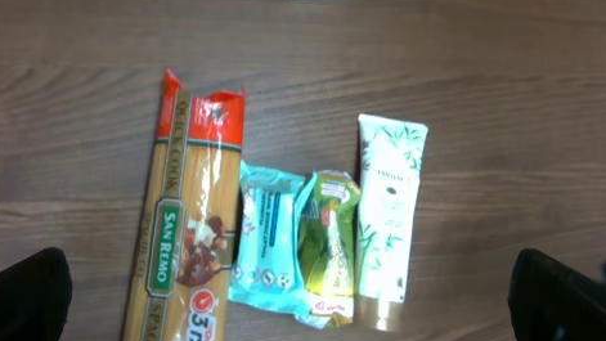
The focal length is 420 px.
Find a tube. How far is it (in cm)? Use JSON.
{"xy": [391, 138], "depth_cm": 44.4}
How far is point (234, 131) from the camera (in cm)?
39.3
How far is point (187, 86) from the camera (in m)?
0.421
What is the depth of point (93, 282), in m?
0.361
